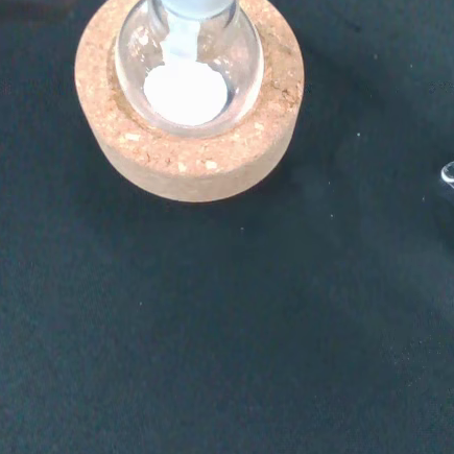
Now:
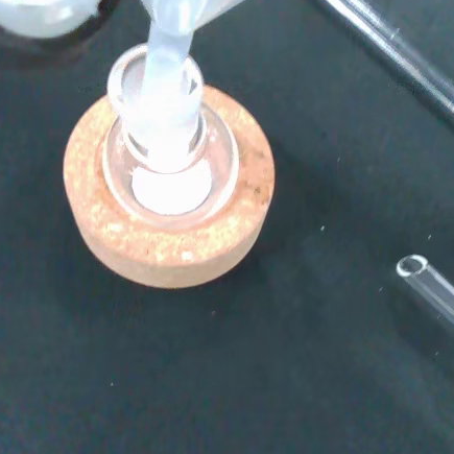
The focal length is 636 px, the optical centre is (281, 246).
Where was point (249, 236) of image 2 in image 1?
[279, 142]
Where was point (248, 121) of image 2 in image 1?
[273, 14]
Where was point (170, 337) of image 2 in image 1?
[199, 254]
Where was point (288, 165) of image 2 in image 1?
[319, 65]
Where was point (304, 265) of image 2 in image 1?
[339, 175]
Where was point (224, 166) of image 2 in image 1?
[248, 66]
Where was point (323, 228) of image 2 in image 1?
[359, 133]
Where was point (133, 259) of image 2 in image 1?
[154, 170]
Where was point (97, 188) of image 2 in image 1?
[111, 95]
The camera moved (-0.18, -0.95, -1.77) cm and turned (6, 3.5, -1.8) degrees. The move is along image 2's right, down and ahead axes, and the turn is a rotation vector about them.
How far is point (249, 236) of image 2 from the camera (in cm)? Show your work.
Same point in image 1: (279, 142)
Lens distortion: small
Without the rotation = (279, 142) rotated by (-6, -3.5, 1.8) degrees = (243, 209)
Parallax in y = 209 - 236 = -27 px
Pixels from centre = 209 - 246 = -37 px
Depth = (focal length * move down - pixels from centre * move ahead) / parallax = (636 * (-0.95) - (-37) * (-1.77)) / (-27) = (-604.2 - 65.49) / (-27) = -669.69 / (-27) = 24.8 cm
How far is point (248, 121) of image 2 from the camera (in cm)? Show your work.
Same point in image 1: (273, 14)
Lens distortion: small
Without the rotation = (273, 14) rotated by (-6, -3.5, 1.8) degrees = (241, 86)
Parallax in y = 86 - 121 = -35 px
Pixels from centre = 86 - 246 = -160 px
Depth = (focal length * move down - pixels from centre * move ahead) / parallax = (636 * (-0.95) - (-160) * (-1.77)) / (-35) = (-604.2 - 283.2) / (-35) = -887.4 / (-35) = 25.4 cm
